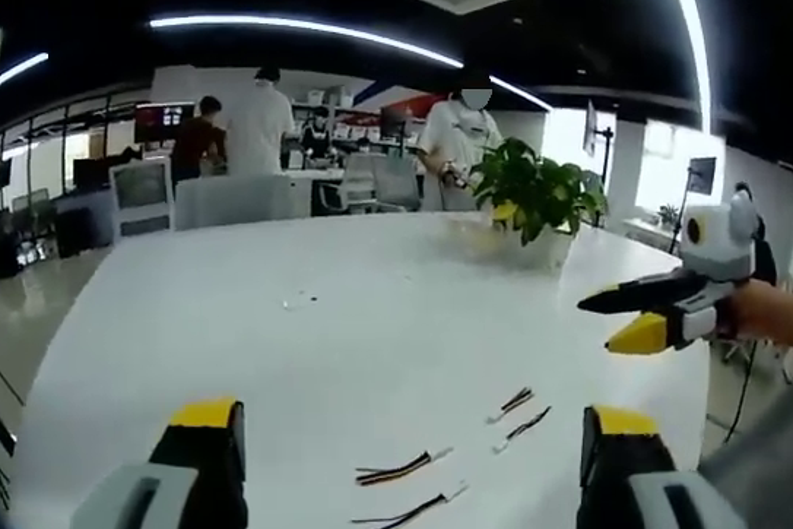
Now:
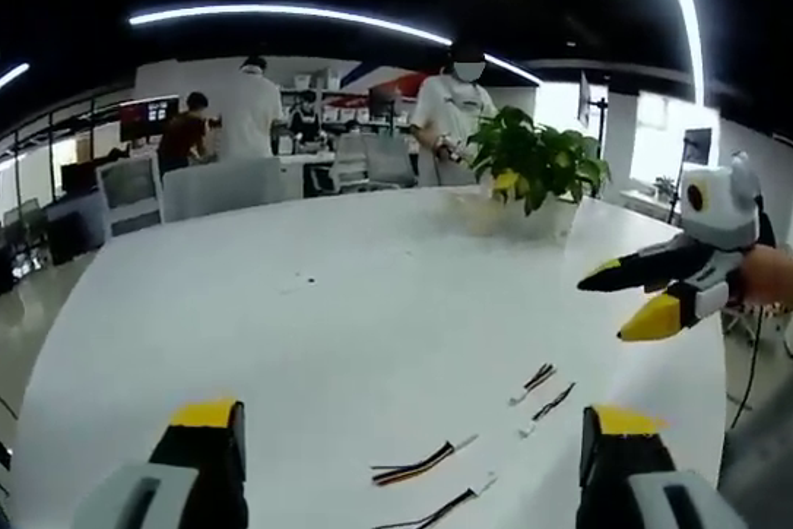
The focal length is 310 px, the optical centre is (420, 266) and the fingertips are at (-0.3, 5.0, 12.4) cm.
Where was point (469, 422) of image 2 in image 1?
[448, 435]
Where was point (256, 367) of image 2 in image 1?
[256, 374]
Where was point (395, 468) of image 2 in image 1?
[376, 471]
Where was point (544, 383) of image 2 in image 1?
[521, 406]
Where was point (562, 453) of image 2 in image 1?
[533, 469]
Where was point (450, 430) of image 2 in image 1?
[430, 441]
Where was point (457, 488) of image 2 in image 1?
[431, 493]
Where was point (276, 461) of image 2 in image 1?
[273, 462]
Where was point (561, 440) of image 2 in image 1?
[533, 458]
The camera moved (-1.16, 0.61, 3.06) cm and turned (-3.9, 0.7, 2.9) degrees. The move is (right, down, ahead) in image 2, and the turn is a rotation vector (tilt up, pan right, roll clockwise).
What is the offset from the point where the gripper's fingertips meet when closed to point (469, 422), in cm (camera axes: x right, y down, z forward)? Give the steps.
In image 1: (448, 435)
Lens distortion: large, but it mostly cancels out here
Without the rotation = (448, 435) rotated by (3.9, -0.7, -2.9) degrees = (451, 407)
Disparity in x = 451 − 469 = -18 px
Pixels from centre = 451 − 420 = 31 px
Depth = (focal length × move right − pixels from centre × move ahead) ÷ disparity = (310 × (-1.16) − 31 × 3.06) ÷ (-18) = (-359.6 − 94.86) ÷ (-18) = -454.46 ÷ (-18) = 25.2 cm
Right of the camera ≈ 4.5 cm
Down from the camera ≈ 14.1 cm
Offset = (right, down, depth) − fingertips = (4.5, 14.1, 25.2) − (-0.3, 5.0, 12.4) = (4.8, 9.1, 12.8) cm
Would the fingertips close on that exact spot? no
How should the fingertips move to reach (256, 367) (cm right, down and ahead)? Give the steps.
In image 1: (256, 374)
Lens distortion: too large to triangulate
Estimated depth ≈ 27.8 cm
Right of the camera ≈ -17.1 cm
Down from the camera ≈ 10.6 cm
Offset = (right, down, depth) − fingertips = (-17.1, 10.6, 27.8) − (-0.3, 5.0, 12.4) = (-16.8, 5.6, 15.4) cm
Would the fingertips close on that exact spot? no
